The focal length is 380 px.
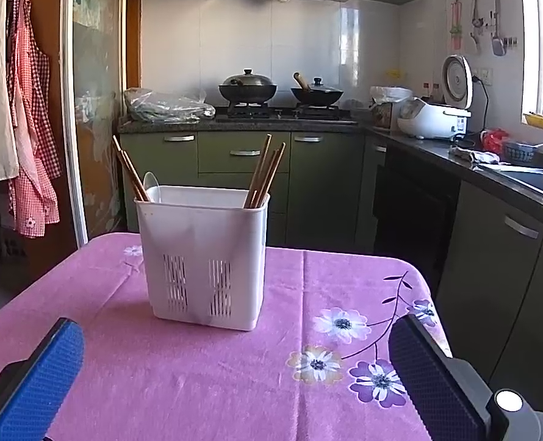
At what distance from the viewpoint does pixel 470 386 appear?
7.3cm

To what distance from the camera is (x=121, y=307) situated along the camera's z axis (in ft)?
1.526

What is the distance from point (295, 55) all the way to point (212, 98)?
60.8cm

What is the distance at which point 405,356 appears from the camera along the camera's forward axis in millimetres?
99

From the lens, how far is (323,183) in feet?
6.520

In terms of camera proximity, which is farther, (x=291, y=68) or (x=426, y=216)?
(x=291, y=68)

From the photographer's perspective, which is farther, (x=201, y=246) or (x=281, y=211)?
(x=281, y=211)

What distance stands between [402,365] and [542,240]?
34.47 inches

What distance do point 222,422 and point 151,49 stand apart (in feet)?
7.621

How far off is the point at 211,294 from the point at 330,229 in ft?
5.683

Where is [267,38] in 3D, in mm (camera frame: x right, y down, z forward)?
(-4, -1151, 2192)

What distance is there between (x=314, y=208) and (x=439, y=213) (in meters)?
0.914

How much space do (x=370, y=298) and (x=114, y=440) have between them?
378mm

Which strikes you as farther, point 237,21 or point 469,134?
point 237,21

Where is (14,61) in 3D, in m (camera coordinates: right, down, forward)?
(-0.903, -0.577, 1.028)

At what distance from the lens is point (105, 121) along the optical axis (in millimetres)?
1619

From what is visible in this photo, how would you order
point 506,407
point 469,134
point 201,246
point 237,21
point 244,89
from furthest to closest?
point 237,21
point 244,89
point 469,134
point 201,246
point 506,407

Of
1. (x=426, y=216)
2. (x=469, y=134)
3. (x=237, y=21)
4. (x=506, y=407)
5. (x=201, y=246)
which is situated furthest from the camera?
(x=237, y=21)

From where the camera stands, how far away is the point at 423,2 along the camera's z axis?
1935 mm

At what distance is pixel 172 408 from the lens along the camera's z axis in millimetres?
315

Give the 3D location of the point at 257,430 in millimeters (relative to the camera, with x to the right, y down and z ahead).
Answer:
(-8, 187, 299)

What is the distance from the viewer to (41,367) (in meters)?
0.074

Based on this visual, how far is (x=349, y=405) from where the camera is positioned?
33.0 cm
